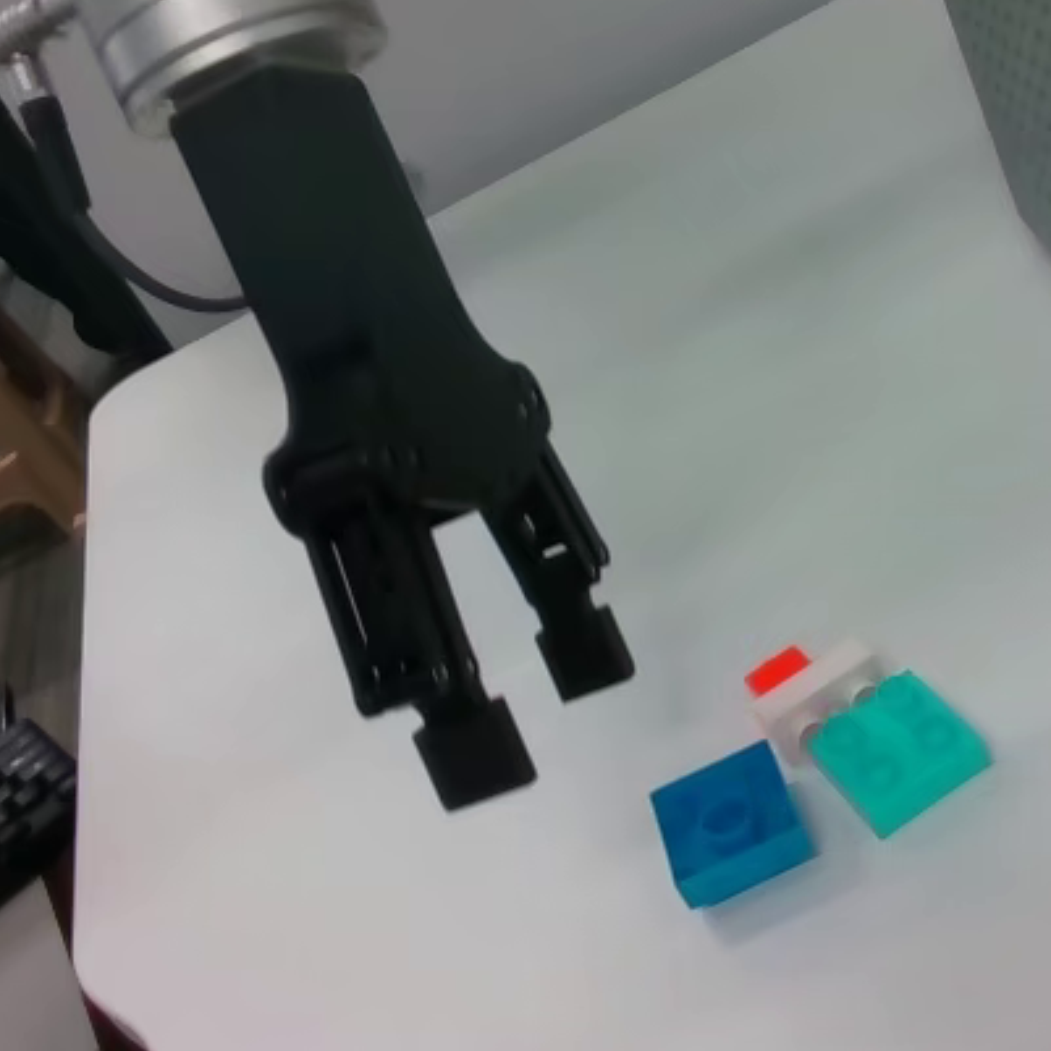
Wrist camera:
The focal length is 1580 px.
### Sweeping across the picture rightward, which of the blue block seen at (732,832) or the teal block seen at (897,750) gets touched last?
the teal block

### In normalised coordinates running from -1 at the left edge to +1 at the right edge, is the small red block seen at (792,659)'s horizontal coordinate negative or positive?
positive

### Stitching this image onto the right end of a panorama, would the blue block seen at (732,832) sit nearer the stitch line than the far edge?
no

